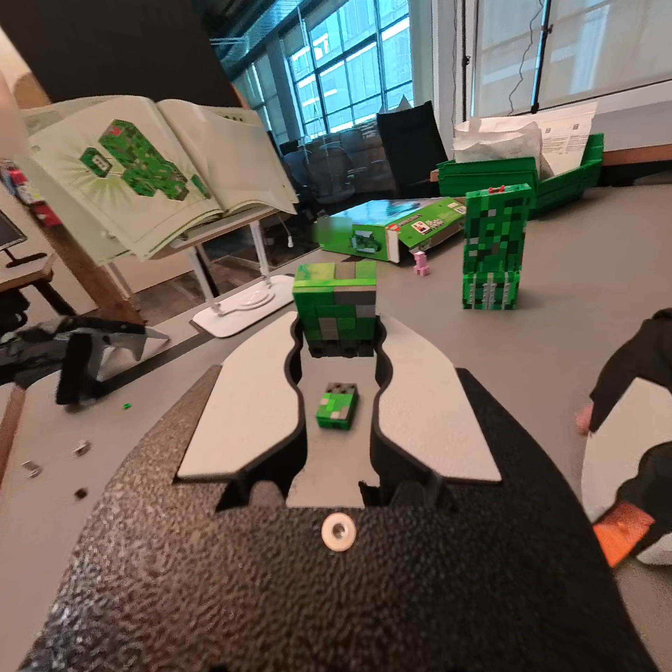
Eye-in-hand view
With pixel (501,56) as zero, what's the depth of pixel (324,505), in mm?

-3026 mm.

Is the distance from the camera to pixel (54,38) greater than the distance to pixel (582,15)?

No.

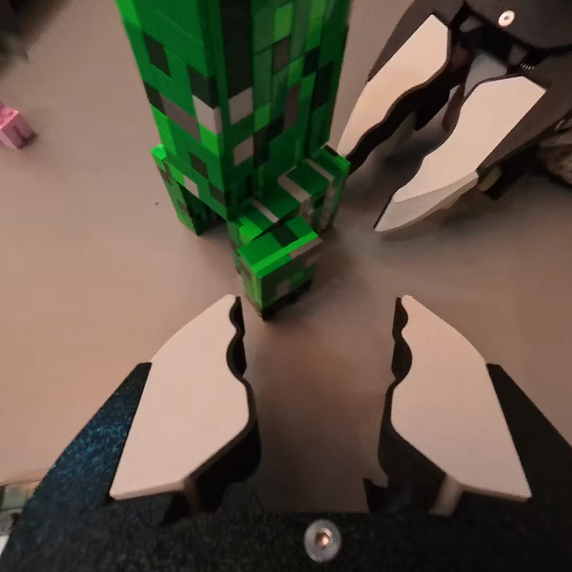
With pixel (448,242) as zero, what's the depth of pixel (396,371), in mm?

-100 mm.

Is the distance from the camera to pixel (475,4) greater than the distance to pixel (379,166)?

No.

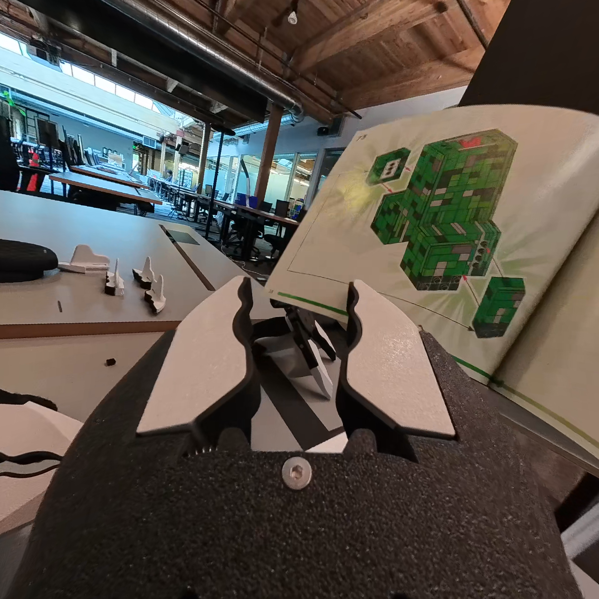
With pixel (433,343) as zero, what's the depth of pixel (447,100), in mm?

3382 mm.

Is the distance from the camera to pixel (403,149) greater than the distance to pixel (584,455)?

Yes.

